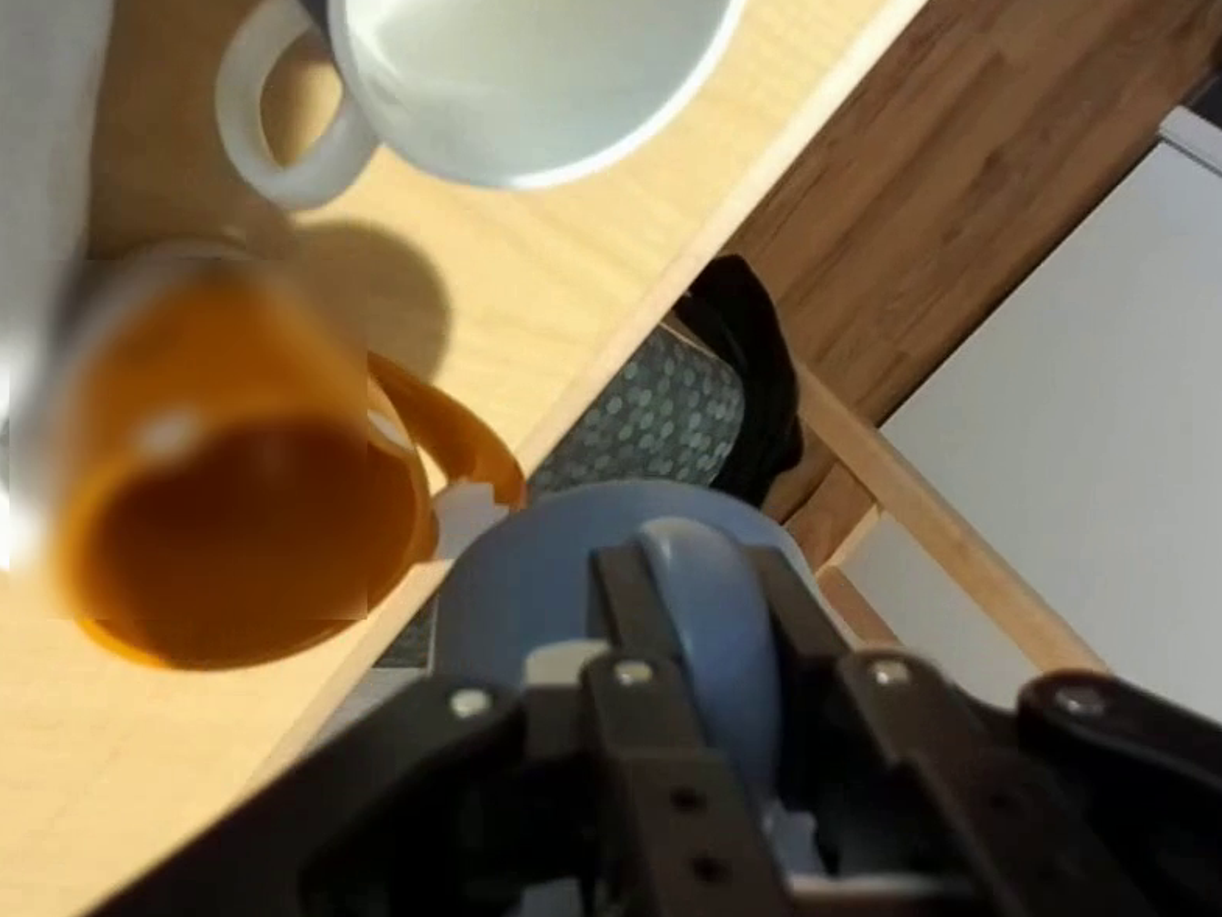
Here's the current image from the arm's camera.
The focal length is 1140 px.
Query: Dragging a cursor across the photo from the left edge to the right edge, which would it pass first, the orange mug or the white cup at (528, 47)?
Result: the orange mug
Query: After rotating the photo 90 degrees clockwise, is the white cup lower or higher than the orange mug?
Result: lower
